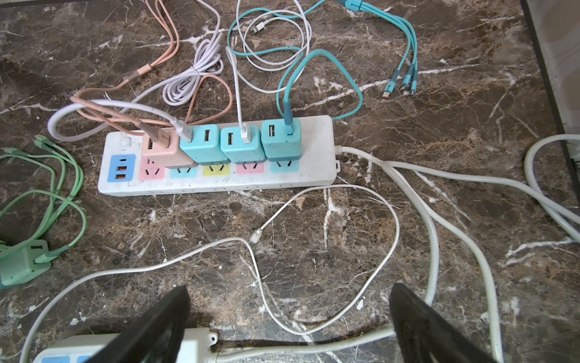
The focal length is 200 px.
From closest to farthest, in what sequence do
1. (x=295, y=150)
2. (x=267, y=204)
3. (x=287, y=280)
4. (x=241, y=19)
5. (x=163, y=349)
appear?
(x=163, y=349)
(x=295, y=150)
(x=287, y=280)
(x=267, y=204)
(x=241, y=19)

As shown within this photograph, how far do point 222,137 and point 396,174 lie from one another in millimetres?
205

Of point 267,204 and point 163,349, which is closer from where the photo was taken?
point 163,349

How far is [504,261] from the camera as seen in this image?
22.7cm

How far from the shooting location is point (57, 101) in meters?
0.327

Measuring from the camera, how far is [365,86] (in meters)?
0.288

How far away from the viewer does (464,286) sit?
0.225m

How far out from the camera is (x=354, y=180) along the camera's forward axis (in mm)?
261

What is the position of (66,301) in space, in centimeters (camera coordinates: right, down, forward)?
(-28.5, 14.6, 25.8)

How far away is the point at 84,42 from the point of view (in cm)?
35.0

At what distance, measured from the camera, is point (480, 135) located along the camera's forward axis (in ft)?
0.851

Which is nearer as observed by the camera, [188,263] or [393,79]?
[188,263]

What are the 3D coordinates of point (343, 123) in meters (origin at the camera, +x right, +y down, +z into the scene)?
(0.073, -0.072, 0.279)

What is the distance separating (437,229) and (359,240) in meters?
0.091

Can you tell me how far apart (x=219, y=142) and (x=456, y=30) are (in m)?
0.367

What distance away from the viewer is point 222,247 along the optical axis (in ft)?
0.843

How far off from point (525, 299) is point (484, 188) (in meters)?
0.115

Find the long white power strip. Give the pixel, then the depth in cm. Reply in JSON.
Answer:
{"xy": [220, 179], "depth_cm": 24.4}

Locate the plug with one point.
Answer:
(22, 262)
